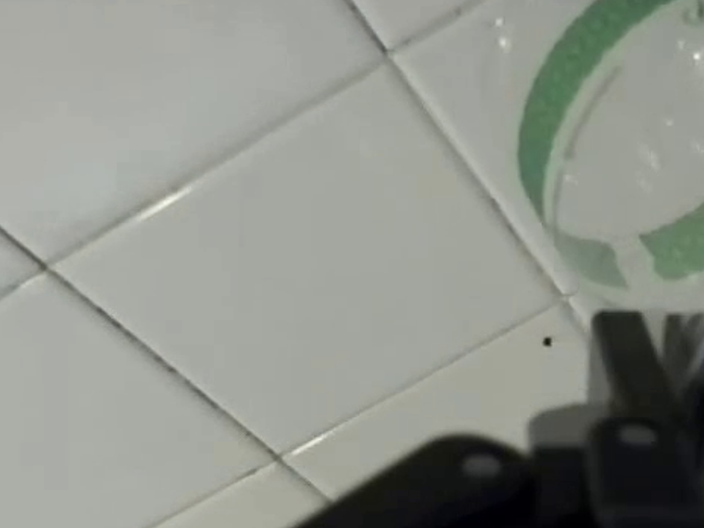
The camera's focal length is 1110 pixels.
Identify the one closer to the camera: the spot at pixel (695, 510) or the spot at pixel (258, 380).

The spot at pixel (695, 510)

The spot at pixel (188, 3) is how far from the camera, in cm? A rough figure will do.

27 centimetres

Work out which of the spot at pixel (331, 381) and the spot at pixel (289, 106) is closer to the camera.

The spot at pixel (289, 106)

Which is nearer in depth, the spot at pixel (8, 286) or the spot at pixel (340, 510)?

The spot at pixel (340, 510)

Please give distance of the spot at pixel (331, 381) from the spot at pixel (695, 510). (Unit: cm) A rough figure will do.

27 centimetres

